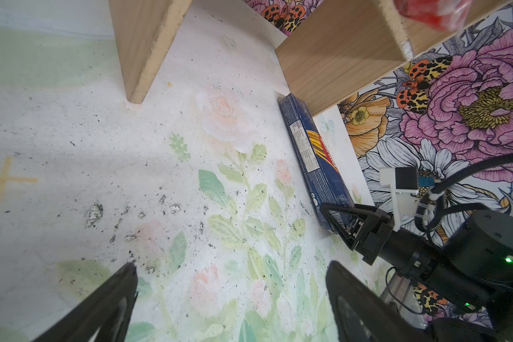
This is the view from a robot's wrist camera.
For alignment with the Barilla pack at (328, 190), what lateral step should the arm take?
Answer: Probably 7.0 in right.
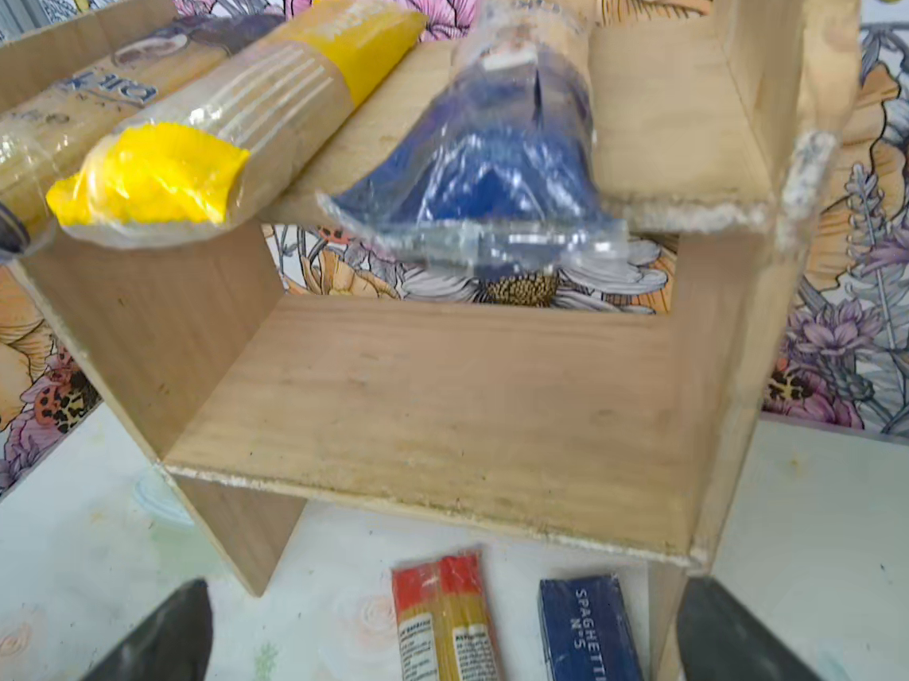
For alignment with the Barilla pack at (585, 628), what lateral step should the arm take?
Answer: Probably 4.7 in right.
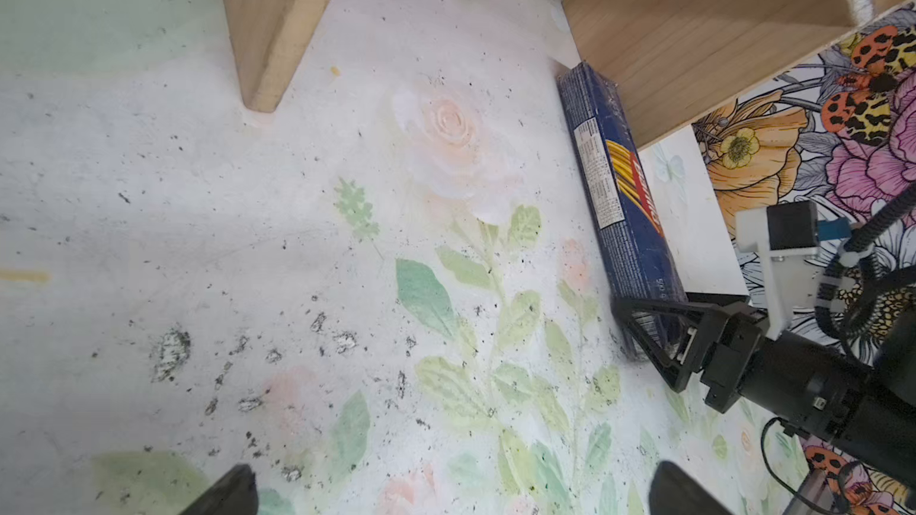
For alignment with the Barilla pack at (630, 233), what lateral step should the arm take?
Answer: Probably 6.2 in right.
